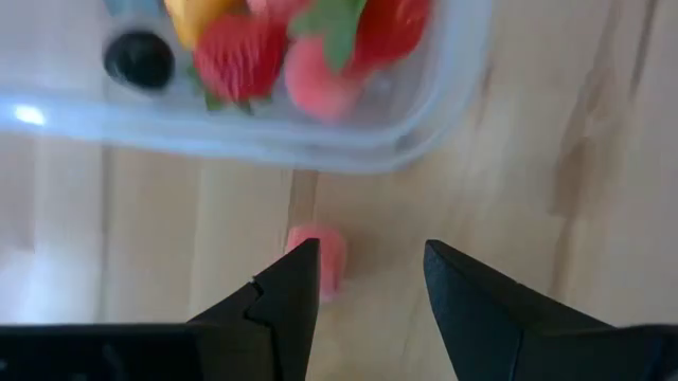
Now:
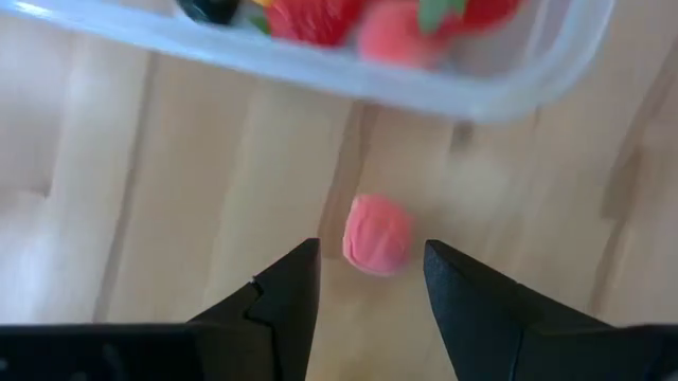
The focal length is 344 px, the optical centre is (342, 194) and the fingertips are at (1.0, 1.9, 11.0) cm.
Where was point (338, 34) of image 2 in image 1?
[264, 83]
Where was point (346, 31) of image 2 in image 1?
[272, 80]
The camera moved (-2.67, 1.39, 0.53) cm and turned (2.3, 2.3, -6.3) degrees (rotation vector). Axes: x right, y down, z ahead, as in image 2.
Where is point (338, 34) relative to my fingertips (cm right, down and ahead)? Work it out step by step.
Same point in image 1: (264, 83)
Lens distortion: small
Corrected for the turn = (264, 83) rotated by (-2.3, -2.3, 6.3) degrees = (262, 89)
Parallax in x = 262 - 338 = -76 px
Pixels from centre = 262 - 342 = -80 px
Depth = (focal length * move right - pixels from centre * move ahead) / parallax = (344 * (-2.67) - (-80) * 0.53) / (-76) = (-918.48 - (-42.4)) / (-76) = -876.08 / (-76) = 11.5 cm
Right of the camera = (x - centre x) * depth / focal length = (338 - 342) * 11.5 / 344 = -0.1 cm
Down from the camera = (y - centre y) * depth / focal length = (34 - 194) * 11.5 / 344 = -5.3 cm
Offset = (right, down, depth) - fingertips = (-0.1, -5.3, 11.5) - (1.0, 1.9, 11.0) = (-1.1, -7.2, 0.5) cm
Between the fingers? no
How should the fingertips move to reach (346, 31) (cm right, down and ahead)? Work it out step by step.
Same point in image 1: (272, 80)
Lens distortion: small
Corrected for the turn = (272, 80) rotated by (-2.3, -2.3, 6.3) degrees = (271, 87)
Parallax in x = 271 - 346 = -75 px
Pixels from centre = 271 - 342 = -71 px
Depth = (focal length * move right - pixels from centre * move ahead) / parallax = (344 * (-2.67) - (-71) * 0.53) / (-75) = (-918.48 - (-37.63)) / (-75) = -880.85 / (-75) = 11.7 cm
Right of the camera = (x - centre x) * depth / focal length = (346 - 342) * 11.7 / 344 = 0.1 cm
Down from the camera = (y - centre y) * depth / focal length = (31 - 194) * 11.7 / 344 = -5.5 cm
Offset = (right, down, depth) - fingertips = (0.1, -5.5, 11.7) - (1.0, 1.9, 11.0) = (-0.9, -7.4, 0.7) cm
Between the fingers? no
